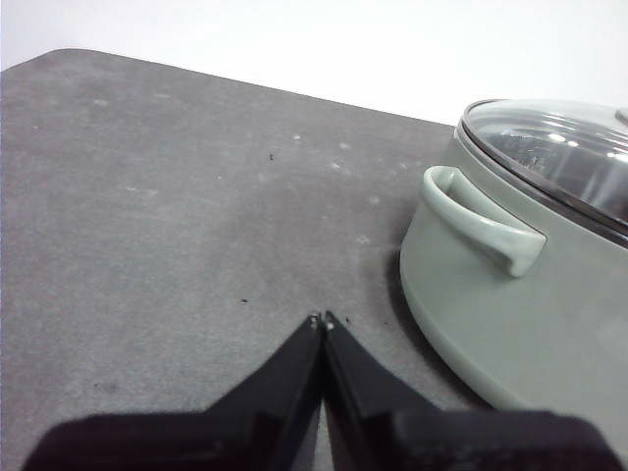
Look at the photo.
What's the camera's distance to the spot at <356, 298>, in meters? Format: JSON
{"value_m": 0.329}
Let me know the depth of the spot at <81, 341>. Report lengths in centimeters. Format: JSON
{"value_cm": 24.7}
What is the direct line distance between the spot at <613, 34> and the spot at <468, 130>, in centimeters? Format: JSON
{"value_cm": 65.7}
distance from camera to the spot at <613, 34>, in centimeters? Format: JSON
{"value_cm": 72.6}
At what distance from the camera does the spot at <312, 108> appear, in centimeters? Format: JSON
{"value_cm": 68.5}
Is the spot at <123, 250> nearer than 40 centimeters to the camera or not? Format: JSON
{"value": true}
